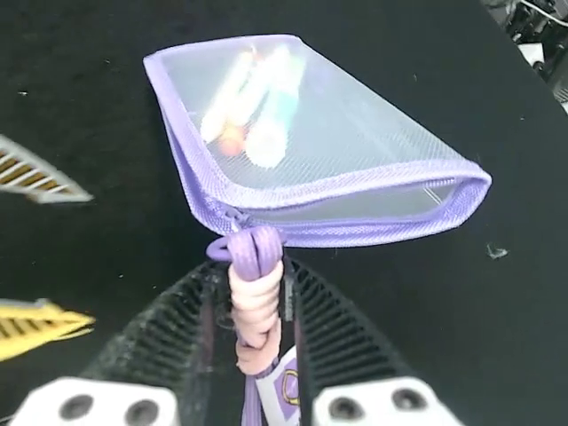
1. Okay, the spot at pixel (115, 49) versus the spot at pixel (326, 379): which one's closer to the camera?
The spot at pixel (326, 379)
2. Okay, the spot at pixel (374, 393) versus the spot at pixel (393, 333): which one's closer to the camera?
The spot at pixel (374, 393)
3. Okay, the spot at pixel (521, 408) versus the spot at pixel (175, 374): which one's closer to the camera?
The spot at pixel (175, 374)
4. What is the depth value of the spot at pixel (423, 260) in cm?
About 36.4 centimeters
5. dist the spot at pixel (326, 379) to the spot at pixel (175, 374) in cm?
About 3.2 centimeters
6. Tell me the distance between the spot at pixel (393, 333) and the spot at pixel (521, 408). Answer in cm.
About 16.1 centimeters
